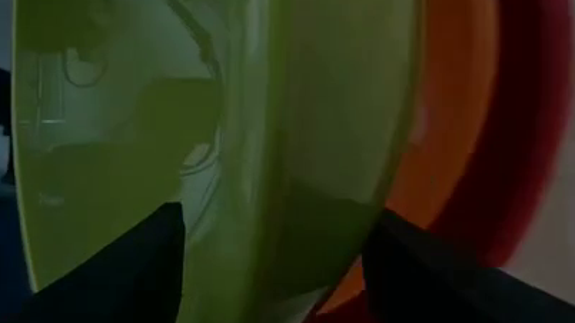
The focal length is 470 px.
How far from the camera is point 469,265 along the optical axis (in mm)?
78

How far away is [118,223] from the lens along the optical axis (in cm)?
16.5

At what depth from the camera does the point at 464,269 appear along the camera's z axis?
0.076 meters

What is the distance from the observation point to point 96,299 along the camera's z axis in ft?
0.194

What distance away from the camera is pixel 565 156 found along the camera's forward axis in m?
0.234

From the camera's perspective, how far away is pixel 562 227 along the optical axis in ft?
0.752

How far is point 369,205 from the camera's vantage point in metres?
0.084

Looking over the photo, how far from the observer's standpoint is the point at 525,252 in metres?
0.236

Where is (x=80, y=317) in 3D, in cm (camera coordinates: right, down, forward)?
(-2.5, 1.9, 5.4)

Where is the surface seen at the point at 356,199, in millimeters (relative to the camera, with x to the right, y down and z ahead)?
(11, 6, 81)

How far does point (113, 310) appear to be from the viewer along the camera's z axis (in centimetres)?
5.7
